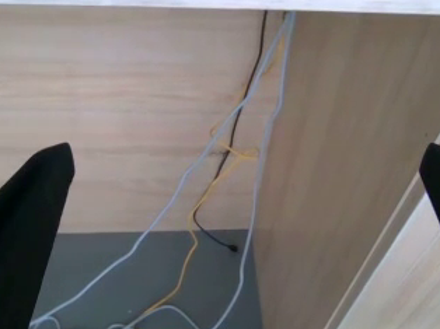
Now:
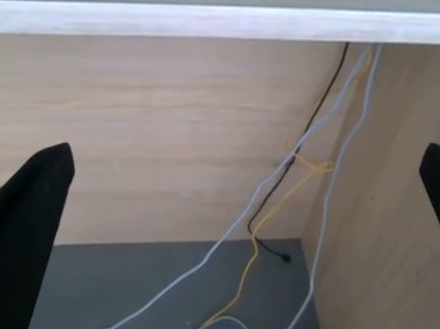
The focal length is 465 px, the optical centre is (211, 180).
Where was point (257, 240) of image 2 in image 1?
[202, 230]
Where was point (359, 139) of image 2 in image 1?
[283, 127]
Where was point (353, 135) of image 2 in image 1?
[279, 123]
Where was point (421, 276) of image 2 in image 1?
[320, 262]
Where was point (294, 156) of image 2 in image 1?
[228, 145]
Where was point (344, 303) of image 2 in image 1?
[275, 292]
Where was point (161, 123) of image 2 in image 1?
[90, 112]
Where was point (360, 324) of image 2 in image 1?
[285, 312]
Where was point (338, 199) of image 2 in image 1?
[271, 188]
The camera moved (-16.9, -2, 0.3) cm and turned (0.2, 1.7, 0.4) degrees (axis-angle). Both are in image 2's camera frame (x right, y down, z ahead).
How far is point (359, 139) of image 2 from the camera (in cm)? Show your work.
Same point in image 1: (283, 127)
Lens distortion: small
Without the rotation = (283, 127) rotated by (-0.2, -1.7, -0.4) degrees = (269, 128)
Parallax in x = 269 − 359 = -90 px
Pixels from centre = 269 − 211 = 58 px
Depth = (focal length × move right − pixels from centre × move ahead) / parallax = (465 × (-16.9) − 58 × 0.3) / (-90) = (-7858.5 − 17.4) / (-90) = -7875.9 / (-90) = 87.5 cm
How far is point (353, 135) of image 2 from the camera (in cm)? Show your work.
Same point in image 1: (279, 123)
Lens distortion: small
Without the rotation = (279, 123) rotated by (-0.2, -1.7, -0.4) degrees = (265, 124)
Parallax in x = 265 − 353 = -88 px
Pixels from centre = 265 − 211 = 54 px
Depth = (focal length × move right − pixels from centre × move ahead) / parallax = (465 × (-16.9) − 54 × 0.3) / (-88) = (-7858.5 − 16.2) / (-88) = -7874.7 / (-88) = 89.5 cm
